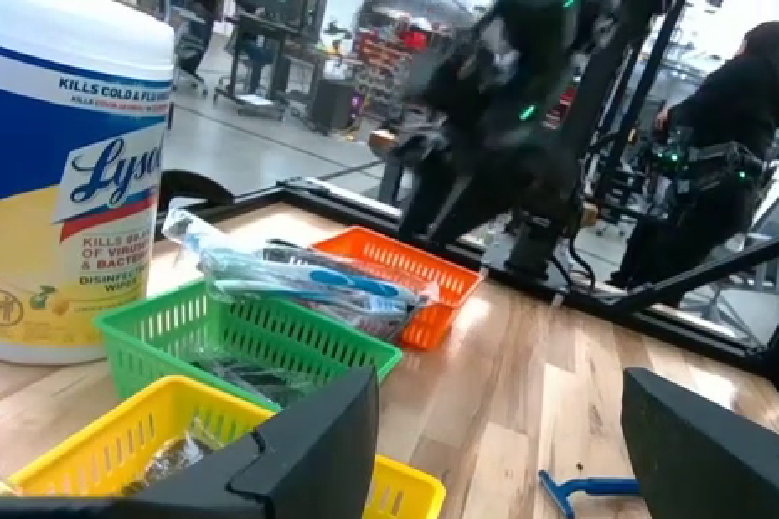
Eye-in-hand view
Input: Hit the green tray at 268,332 sideways toward the farthest side edge of the frame. Which way is that, left or right?
Output: right
Input: Which side edge, right or left, would the yellow tray at 96,461 leave the frame through if it took the shortest horizontal path out?
Output: left
Input: Would the yellow tray at 96,461 sit on the right once the photo is rotated through 180 degrees?
Output: yes
